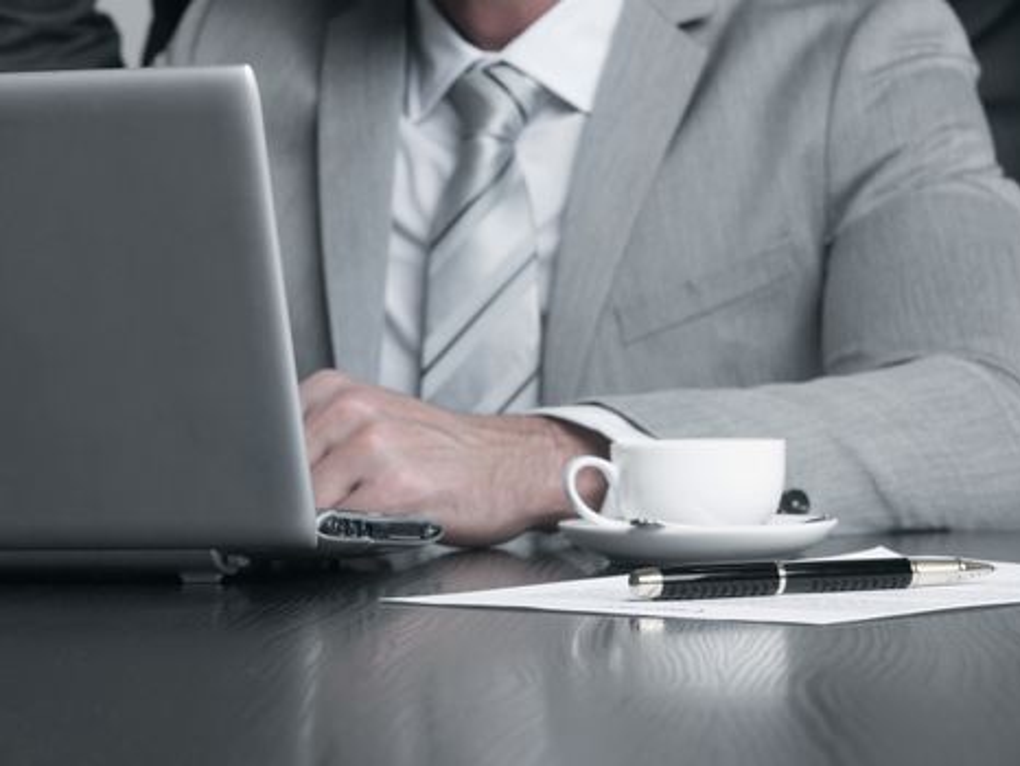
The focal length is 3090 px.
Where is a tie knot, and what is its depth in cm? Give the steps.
Location: (495, 101)
Edge pixels: (451, 101), (541, 99)
Size in the image = √((541 - 451)² + (101 - 99)²) = 90 px
True size ≈ 6.0 cm
Depth = focal length · true size / size in the image = 3090 · 6.0 / 90 = 206.0 cm
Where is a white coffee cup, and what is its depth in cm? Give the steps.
Location: (686, 480)
Edge pixels: (565, 484), (784, 478)
Size in the image = √((784 - 565)² + (484 - 478)²) = 219 px
True size ≈ 10.7 cm
Depth = focal length · true size / size in the image = 3090 · 10.7 / 219 = 151.0 cm
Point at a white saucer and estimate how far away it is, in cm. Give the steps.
Location: (699, 539)
Edge pixels: (572, 541), (832, 528)
Size in the image = √((832 - 572)² + (541 - 528)²) = 260 px
True size ≈ 12.4 cm
Depth = focal length · true size / size in the image = 3090 · 12.4 / 260 = 147.4 cm
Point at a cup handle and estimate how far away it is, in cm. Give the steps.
Location: (574, 484)
Edge pixels: (587, 519), (589, 456)
Size in the image = √((589 - 587)² + (519 - 456)²) = 63 px
True size ≈ 3.1 cm
Depth = focal length · true size / size in the image = 3090 · 3.1 / 63 = 152.0 cm
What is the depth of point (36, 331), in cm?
132.0
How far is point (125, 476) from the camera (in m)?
1.34
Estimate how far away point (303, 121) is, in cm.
214.2
